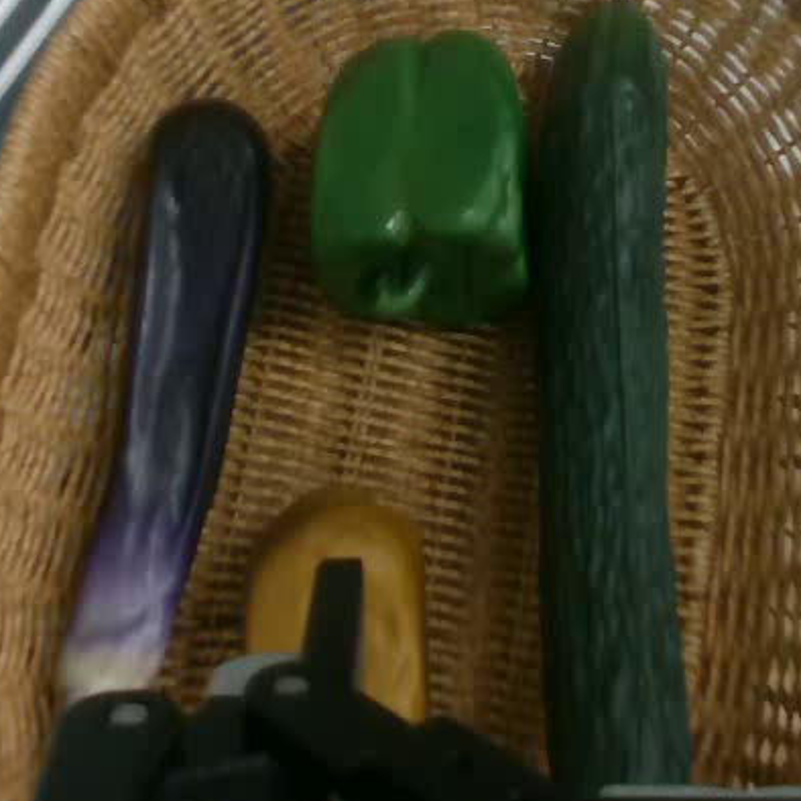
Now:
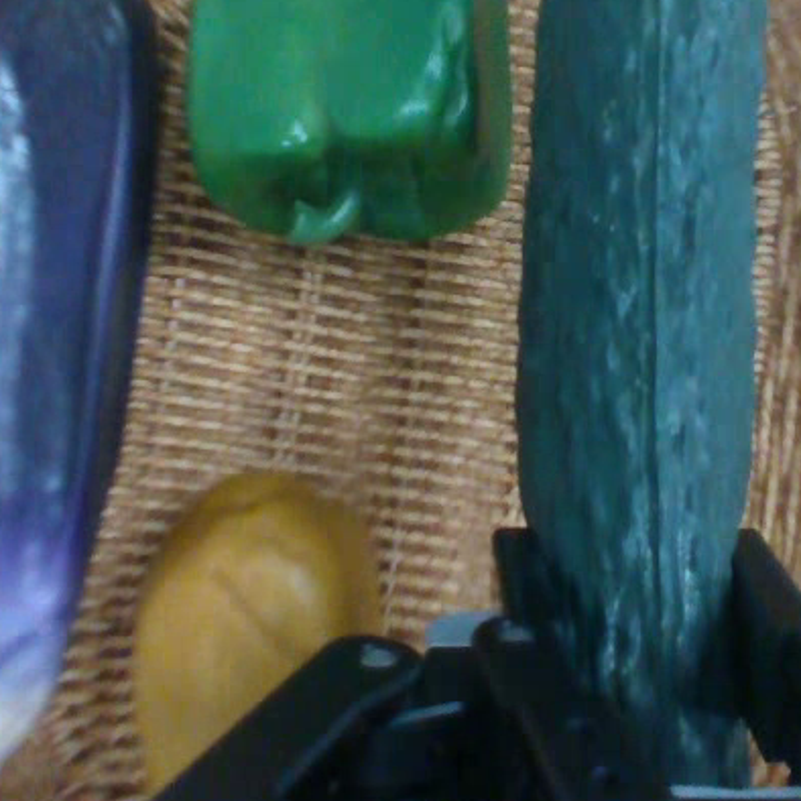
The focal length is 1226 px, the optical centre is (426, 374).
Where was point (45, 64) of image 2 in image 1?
[193, 180]
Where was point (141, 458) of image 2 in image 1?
[233, 487]
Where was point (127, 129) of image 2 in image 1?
[249, 230]
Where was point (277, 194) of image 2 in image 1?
[368, 274]
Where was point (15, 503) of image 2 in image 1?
[146, 506]
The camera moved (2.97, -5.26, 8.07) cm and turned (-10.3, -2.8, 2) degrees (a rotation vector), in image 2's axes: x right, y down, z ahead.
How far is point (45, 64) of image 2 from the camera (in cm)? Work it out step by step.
Match in image 1: (193, 180)
Lens distortion: small
With the camera's turn undone = (193, 180) rotated by (10.3, 2.8, -2) degrees = (235, -45)
Shift in x = 235 − 45 = 190 px
Pixels from centre = 235 − 426 = -191 px
Depth = (focal length × move right − pixels from centre × move ahead) ÷ shift = (1226 × 2.97 − (-191) × 8.07) ÷ 190 = (3641.22 − (-1541.37)) ÷ 190 = 5182.59 ÷ 190 = 27.3 cm
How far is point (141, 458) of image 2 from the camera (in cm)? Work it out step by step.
Match in image 1: (233, 487)
Lens distortion: small
With the camera's turn undone = (233, 487) rotated by (10.3, 2.8, -2) degrees = (294, 272)
Shift in y = 272 − 458 = -186 px
Pixels from centre = 272 − 374 = -102 px
Depth = (focal length × move down − pixels from centre × move ahead) ÷ shift = (1226 × (-5.26) − (-102) × 8.07) ÷ (-186) = (-6448.76 − (-823.14)) ÷ (-186) = -5625.62 ÷ (-186) = 30.2 cm
